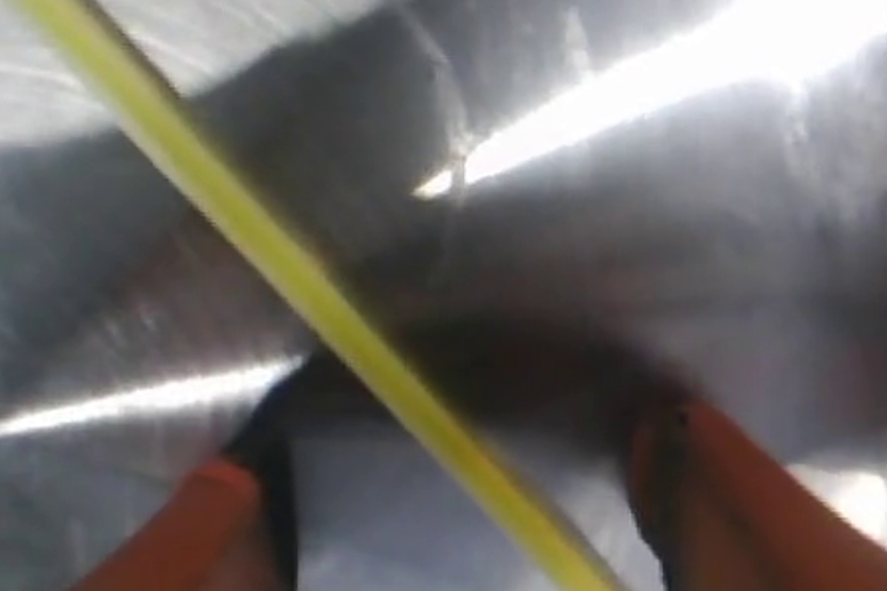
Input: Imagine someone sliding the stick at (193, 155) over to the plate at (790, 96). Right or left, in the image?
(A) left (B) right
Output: B
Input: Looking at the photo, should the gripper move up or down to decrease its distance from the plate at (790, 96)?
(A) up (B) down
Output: A
